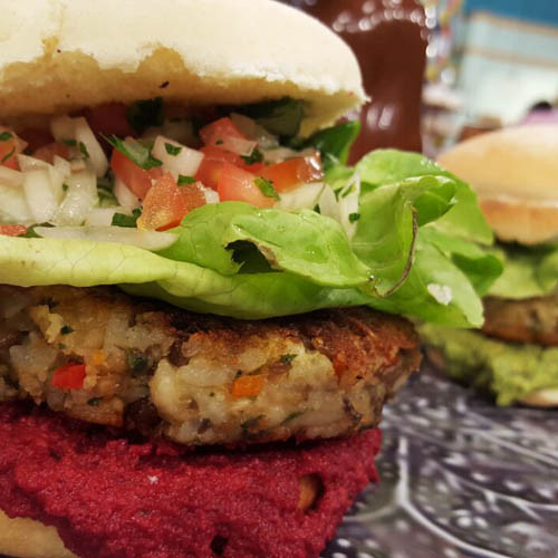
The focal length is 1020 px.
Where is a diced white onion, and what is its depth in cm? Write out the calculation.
Position in the image: (111, 236)
Endpoints: (35, 230), (175, 240)
Size in the image = sqrt((175 - 35)^2 + (240 - 230)^2) = 140 px
True size: about 3.0 cm
Depth = focal length * true size / size in the image = 1020 * 3.0 / 140 = 21.9 cm
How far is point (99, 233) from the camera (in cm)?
21.7
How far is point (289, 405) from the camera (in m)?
0.222
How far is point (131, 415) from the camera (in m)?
0.221
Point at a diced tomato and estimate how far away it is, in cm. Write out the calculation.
Position in the image: (169, 203)
Endpoints: (137, 224), (196, 186)
Size in the image = sqrt((196 - 137)^2 + (224 - 186)^2) = 70 px
True size: about 1.6 cm
Depth = focal length * true size / size in the image = 1020 * 1.6 / 70 = 23.3 cm
